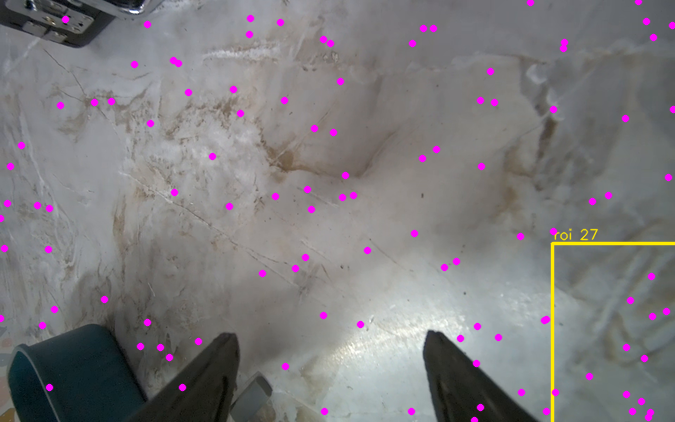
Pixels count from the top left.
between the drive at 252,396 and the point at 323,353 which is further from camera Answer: The drive at 252,396
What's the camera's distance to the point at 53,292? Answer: 372 mm
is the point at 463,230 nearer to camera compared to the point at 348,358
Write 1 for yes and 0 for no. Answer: 1
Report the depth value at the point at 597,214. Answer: 98 mm
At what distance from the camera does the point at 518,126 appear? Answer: 105 mm
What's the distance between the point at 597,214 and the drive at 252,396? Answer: 252 mm
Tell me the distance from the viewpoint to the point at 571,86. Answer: 96 mm
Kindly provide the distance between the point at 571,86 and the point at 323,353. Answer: 190 mm
